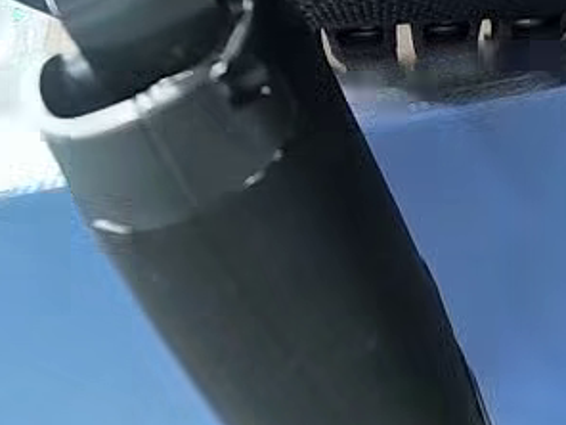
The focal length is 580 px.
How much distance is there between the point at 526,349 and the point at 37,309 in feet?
0.286

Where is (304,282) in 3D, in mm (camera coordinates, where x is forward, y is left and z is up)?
(63, -3, -8)

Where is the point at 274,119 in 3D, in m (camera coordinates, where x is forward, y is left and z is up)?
(0.057, 0.001, 0.009)

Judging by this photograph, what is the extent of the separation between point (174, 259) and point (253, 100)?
0.061 ft

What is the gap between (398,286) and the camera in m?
0.068

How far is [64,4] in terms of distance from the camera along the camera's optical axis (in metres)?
0.059

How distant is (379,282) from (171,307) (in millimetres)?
23

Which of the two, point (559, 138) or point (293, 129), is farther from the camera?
point (559, 138)

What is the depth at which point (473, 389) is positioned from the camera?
8.5 centimetres

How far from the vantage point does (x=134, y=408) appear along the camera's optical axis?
117mm

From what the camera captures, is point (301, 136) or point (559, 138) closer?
point (301, 136)

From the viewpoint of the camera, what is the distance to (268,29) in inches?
2.20

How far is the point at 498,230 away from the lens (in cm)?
9.3

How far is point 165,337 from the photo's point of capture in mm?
70

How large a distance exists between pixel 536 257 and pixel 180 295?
6.3cm

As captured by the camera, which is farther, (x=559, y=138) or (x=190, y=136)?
(x=559, y=138)

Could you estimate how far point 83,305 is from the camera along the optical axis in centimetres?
10.3

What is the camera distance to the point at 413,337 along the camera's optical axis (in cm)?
7.1

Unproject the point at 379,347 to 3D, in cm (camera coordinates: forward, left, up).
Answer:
(6.8, -1.2, -1.6)
